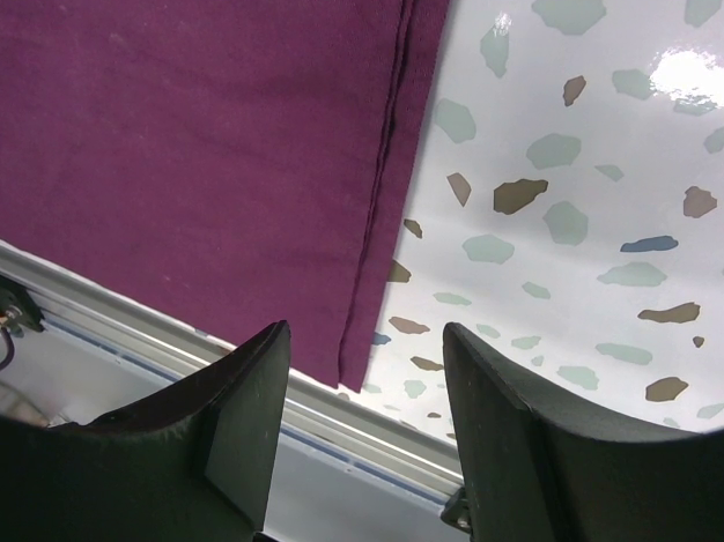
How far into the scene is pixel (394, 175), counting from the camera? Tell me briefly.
Depth: 167 millimetres.

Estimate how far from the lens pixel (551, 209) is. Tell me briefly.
Around 155 millimetres.

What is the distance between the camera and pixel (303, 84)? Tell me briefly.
Roughly 156 millimetres.

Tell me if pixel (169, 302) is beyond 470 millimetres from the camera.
no

